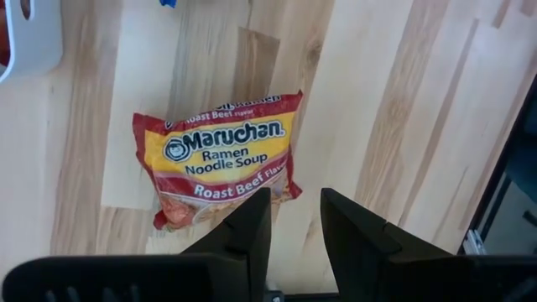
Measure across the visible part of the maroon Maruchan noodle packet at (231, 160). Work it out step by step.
Actual size ≈ 12.1 cm
Endpoints: (147, 172), (291, 153)
Size in the image = √((291 - 147)² + (172 - 153)²) = 145 px
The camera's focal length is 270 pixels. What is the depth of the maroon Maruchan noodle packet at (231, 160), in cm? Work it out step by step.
Distance from the camera = focal length × actual size / size in the image = 270 × 12.1 / 145 = 22.5 cm
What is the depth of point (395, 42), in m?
0.287
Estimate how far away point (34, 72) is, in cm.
17.8
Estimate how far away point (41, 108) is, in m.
0.210
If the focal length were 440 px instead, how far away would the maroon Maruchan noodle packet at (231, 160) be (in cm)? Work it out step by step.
Distance from the camera = focal length × actual size / size in the image = 440 × 12.1 / 145 = 36.7 cm
